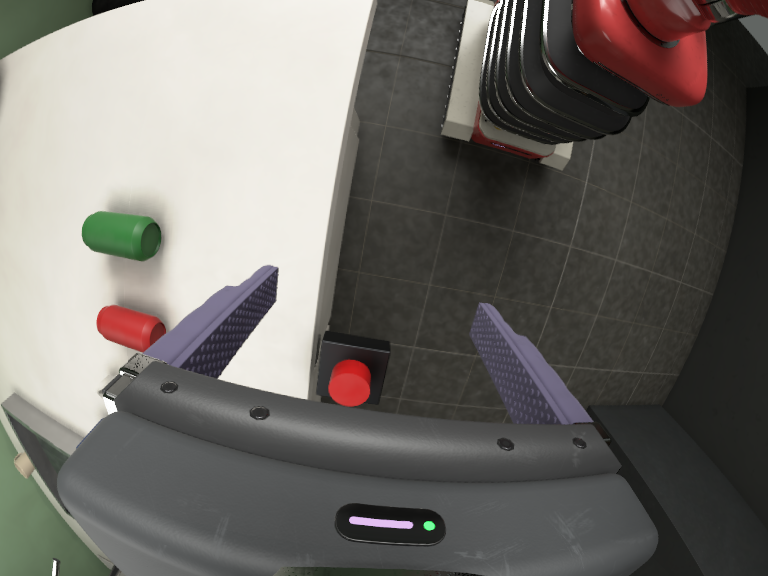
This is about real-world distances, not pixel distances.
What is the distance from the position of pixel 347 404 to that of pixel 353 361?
5.7 centimetres

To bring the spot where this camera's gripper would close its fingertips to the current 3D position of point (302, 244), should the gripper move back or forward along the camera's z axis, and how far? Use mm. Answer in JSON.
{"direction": "forward", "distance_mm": 196}

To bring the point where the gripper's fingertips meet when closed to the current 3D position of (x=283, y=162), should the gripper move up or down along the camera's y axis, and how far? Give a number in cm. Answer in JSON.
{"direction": "up", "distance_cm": 16.2}

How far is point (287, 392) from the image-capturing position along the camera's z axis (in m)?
0.48

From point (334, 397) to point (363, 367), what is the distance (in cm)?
5.4

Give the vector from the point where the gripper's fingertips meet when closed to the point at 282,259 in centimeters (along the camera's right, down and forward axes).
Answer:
(-12.6, -4.6, 20.2)

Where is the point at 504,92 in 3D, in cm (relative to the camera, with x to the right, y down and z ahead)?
(32.1, -52.1, 73.5)

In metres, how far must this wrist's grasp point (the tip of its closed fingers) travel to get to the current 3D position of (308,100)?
0.28

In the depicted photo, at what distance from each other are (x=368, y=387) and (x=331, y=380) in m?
0.05

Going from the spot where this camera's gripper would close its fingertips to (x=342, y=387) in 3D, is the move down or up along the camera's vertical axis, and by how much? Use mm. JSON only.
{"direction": "down", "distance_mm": 115}

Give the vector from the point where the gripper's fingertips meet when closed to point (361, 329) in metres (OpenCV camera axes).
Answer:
(-0.094, 0.173, 1.230)

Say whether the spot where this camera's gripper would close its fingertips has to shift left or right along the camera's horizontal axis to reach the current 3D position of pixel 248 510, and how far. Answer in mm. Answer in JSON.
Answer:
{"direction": "left", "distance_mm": 18}

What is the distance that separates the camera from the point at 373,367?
0.42m

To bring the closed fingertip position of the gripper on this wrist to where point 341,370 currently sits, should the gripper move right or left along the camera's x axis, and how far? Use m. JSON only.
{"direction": "left", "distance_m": 0.048}

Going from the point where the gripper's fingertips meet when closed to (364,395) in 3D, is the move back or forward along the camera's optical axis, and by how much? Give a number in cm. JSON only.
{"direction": "forward", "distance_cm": 19.2}

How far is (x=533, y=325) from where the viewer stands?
1440 mm

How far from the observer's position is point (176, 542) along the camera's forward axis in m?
0.03

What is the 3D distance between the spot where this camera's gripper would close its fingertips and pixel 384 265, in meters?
1.14

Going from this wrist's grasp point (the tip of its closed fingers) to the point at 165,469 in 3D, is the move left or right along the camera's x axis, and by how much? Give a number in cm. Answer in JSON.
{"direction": "left", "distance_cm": 3.5}

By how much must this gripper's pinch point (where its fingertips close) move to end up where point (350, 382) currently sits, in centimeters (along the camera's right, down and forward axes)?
(-3.7, 10.7, 18.5)
